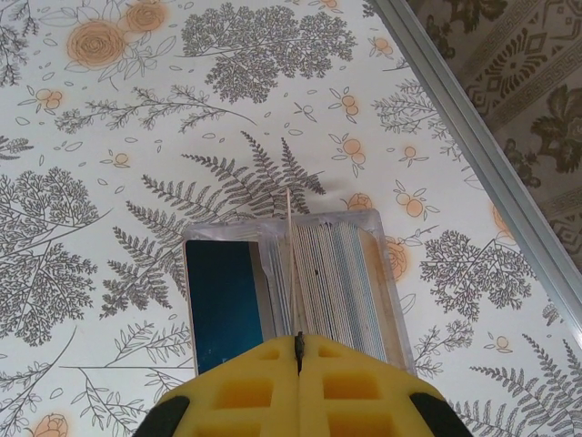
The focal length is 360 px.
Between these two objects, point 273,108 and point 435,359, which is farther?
point 273,108

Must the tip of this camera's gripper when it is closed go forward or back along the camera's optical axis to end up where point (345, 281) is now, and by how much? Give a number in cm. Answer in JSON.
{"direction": "forward", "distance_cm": 11.2}

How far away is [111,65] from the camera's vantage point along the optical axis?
250mm

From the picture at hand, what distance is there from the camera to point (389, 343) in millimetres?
212

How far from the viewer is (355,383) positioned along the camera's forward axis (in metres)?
0.071

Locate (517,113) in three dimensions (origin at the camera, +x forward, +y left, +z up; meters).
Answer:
(0.288, -0.184, 0.086)

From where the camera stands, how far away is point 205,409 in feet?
0.194

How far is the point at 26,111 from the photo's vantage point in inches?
9.22

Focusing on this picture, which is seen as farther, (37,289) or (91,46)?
(91,46)

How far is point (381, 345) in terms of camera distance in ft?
0.675

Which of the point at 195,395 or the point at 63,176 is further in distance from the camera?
the point at 63,176

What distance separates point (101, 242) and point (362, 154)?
181 mm

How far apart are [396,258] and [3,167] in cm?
25.9

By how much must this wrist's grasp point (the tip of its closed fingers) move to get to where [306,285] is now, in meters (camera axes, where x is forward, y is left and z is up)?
(0.103, -0.006, -0.001)

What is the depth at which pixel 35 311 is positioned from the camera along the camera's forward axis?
203 millimetres

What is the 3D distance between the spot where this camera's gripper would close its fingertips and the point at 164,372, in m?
0.142

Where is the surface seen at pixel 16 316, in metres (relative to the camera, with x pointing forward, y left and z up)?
(0.201, 0.159, -0.056)

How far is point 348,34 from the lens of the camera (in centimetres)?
28.0

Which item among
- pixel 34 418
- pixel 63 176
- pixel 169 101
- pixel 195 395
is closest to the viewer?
pixel 195 395

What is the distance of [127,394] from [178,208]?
111 millimetres

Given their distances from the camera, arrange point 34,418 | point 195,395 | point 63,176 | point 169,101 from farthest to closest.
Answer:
point 169,101
point 63,176
point 34,418
point 195,395

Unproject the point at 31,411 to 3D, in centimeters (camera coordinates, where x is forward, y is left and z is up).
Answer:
(19.0, 14.2, -10.4)

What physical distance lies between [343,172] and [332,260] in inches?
2.78

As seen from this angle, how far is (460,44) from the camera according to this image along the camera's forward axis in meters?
0.313

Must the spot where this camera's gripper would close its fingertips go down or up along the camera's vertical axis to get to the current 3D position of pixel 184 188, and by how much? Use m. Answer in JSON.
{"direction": "up", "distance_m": 0.055}

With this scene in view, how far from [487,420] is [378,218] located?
0.139m

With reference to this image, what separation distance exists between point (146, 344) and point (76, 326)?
1.64 inches
